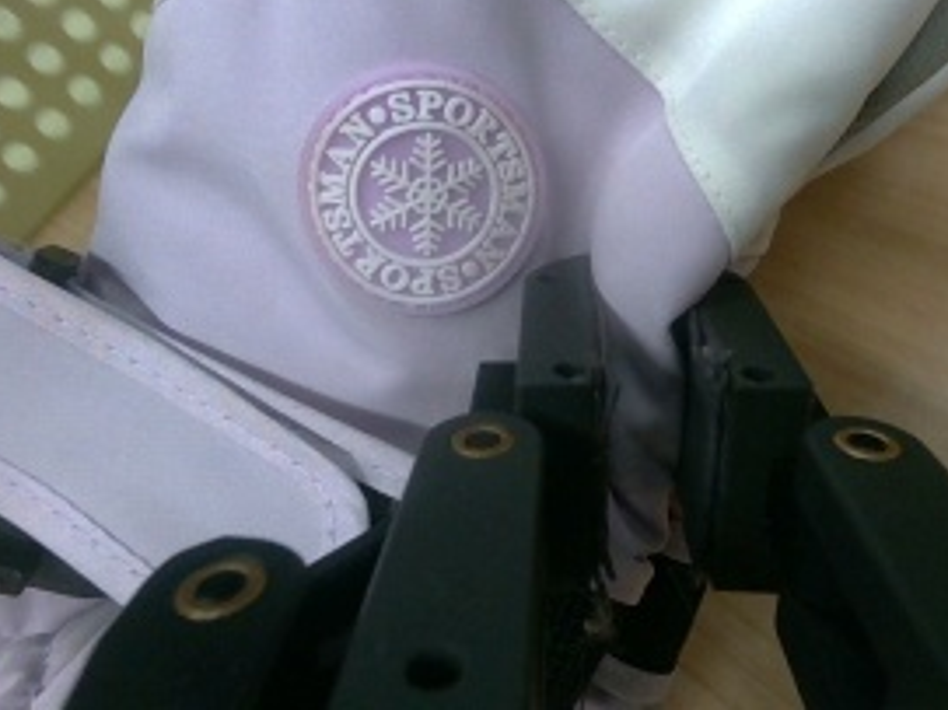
- the raised rubbery snowflake badge grasp width: 2.9 cm.
